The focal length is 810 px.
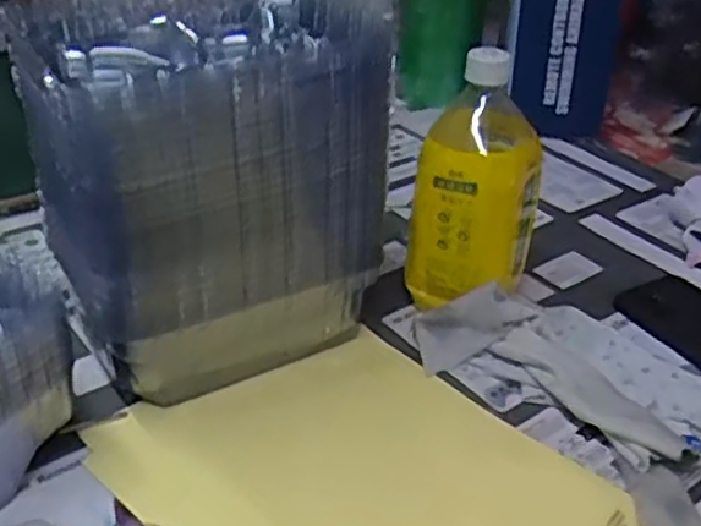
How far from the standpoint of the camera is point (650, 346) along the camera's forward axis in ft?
1.963

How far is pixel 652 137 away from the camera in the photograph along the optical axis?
0.945 m

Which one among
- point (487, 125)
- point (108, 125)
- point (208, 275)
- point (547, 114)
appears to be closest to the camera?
point (108, 125)

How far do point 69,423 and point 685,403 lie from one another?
0.402 metres

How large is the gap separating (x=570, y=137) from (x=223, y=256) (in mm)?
553

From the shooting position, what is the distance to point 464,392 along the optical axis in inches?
21.85

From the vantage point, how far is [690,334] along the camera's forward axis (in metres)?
0.598

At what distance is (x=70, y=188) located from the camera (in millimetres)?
444

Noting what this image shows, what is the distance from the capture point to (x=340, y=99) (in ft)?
1.571

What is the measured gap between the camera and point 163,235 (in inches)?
18.13

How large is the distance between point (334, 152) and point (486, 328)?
0.181 meters

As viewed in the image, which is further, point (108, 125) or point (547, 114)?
point (547, 114)

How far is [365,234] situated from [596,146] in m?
0.455

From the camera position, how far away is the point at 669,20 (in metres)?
1.022

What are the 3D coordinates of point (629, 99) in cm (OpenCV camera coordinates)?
(36.1, -21.1, 102.0)

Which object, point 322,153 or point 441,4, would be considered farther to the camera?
point 441,4

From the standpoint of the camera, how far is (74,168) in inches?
17.18

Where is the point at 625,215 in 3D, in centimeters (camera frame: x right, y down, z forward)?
(26.5, -4.5, 76.2)

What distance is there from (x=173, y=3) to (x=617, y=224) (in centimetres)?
44.6

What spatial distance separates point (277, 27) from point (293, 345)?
0.214 metres

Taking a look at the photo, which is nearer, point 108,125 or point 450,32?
point 108,125

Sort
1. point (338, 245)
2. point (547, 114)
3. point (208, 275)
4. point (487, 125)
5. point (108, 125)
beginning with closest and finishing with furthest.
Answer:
point (108, 125) → point (208, 275) → point (338, 245) → point (487, 125) → point (547, 114)

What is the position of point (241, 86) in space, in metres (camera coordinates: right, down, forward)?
(-0.059, -0.096, 0.437)
